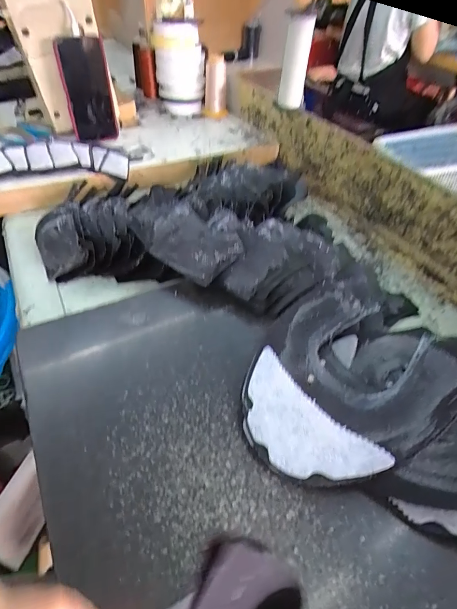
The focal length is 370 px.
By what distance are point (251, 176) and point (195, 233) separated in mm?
216

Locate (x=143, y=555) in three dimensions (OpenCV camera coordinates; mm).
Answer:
(-56, 165, 243)

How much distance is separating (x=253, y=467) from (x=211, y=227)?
0.867 ft

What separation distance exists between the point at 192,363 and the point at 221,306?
8.6cm

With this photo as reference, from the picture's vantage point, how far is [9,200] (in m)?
0.584

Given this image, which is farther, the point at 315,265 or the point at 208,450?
the point at 315,265

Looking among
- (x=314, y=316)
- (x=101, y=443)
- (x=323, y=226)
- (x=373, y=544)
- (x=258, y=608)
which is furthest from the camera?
(x=323, y=226)

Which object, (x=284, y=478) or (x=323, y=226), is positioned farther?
(x=323, y=226)

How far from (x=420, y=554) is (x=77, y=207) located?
530 mm

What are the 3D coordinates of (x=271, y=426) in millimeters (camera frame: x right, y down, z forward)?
(35, 99, 301)

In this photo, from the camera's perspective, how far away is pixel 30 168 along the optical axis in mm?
607

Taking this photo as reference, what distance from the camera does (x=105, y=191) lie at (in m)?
0.612

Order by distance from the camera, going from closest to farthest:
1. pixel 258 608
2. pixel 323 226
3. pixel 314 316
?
1. pixel 258 608
2. pixel 314 316
3. pixel 323 226

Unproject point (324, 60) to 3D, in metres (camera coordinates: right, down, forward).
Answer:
(0.518, -1.320, 2.009)

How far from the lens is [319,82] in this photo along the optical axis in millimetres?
2110

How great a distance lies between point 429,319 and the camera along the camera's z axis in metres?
0.469

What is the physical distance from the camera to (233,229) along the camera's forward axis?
421 millimetres

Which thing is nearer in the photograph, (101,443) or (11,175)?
(101,443)

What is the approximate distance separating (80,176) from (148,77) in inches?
15.89

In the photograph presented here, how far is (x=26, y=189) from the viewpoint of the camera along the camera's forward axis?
0.584m

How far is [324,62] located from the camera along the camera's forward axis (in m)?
2.021

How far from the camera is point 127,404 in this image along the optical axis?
1.052 feet

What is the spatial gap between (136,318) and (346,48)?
1.649 metres
